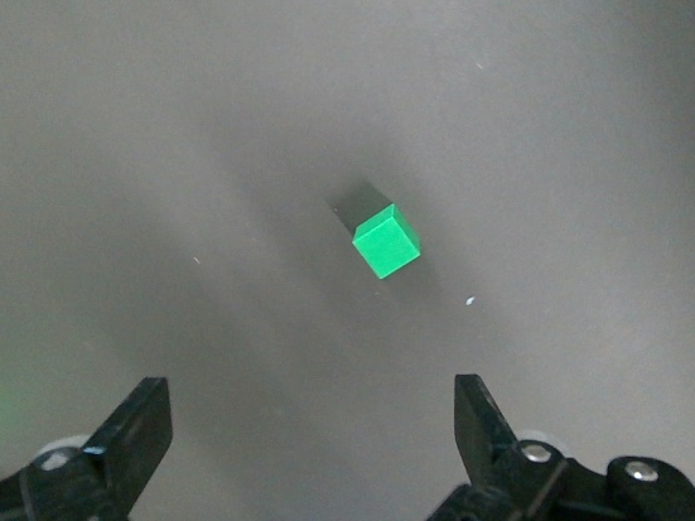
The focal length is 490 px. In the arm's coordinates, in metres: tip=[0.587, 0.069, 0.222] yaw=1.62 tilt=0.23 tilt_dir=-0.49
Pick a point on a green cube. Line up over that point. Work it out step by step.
Green cube: pixel (386, 240)
Going straight down, the gripper lands at: (363, 228)
Gap right in the image ≈ 0.018 m
Gap up in the image ≈ -0.006 m
Image right, in the arm's axes = (cos(yaw), sin(yaw)) = (cos(1.62), sin(1.62)) = (-0.049, 0.999)
Image up, in the arm's axes = (-sin(yaw), cos(yaw)) = (-0.999, -0.049)
Move = gap right · image right + gap up · image up = 0.018 · (-0.049, 0.999) + (-0.006) · (-0.999, -0.049) = (0.005, 0.018) m
Target = tip + move = (0.587, 0.069) + (0.005, 0.018) = (0.592, 0.087) m
Length of the move = √(0.005² + 0.018²) = 0.019 m
Lined up before the move (within 0.02 m)? 0.019 < 0.02, so yes
